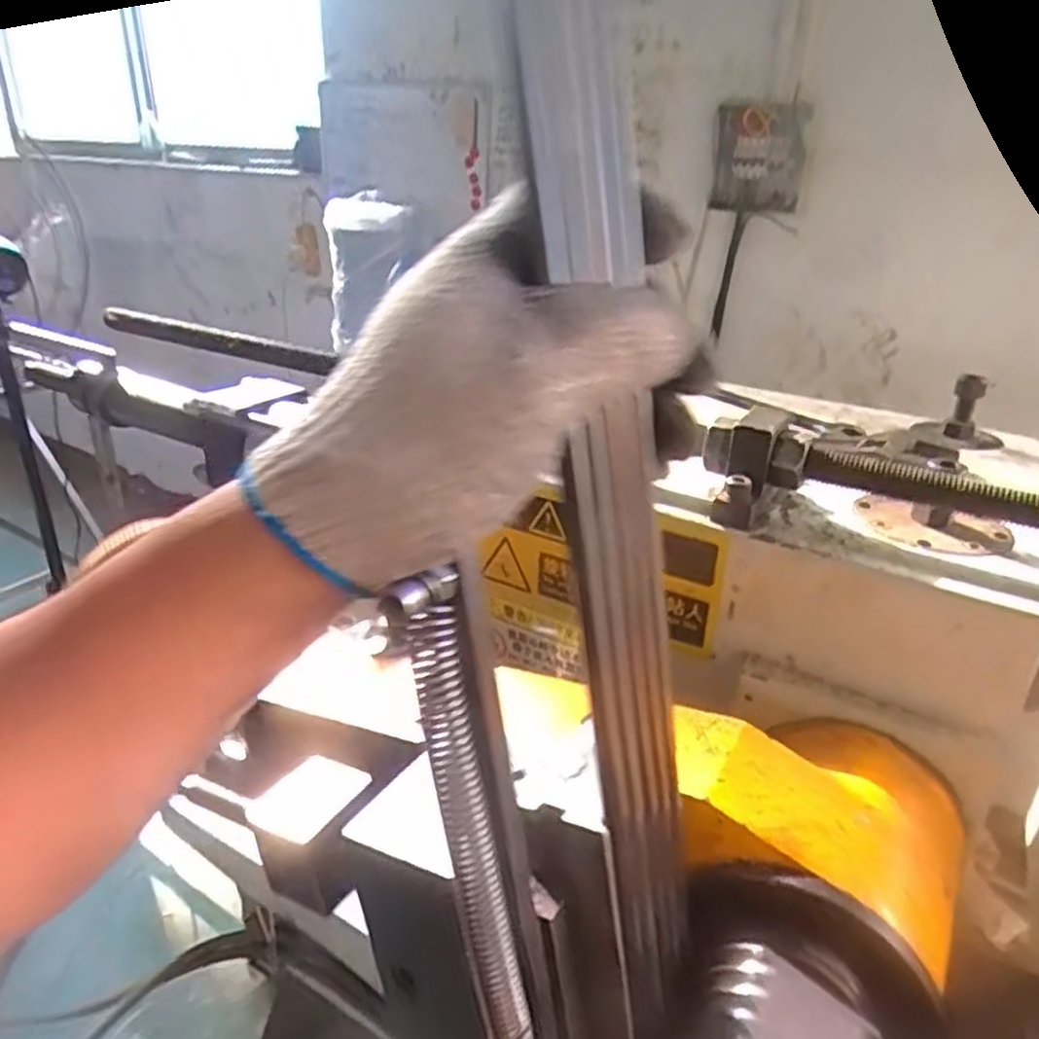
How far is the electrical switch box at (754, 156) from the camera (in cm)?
161.8
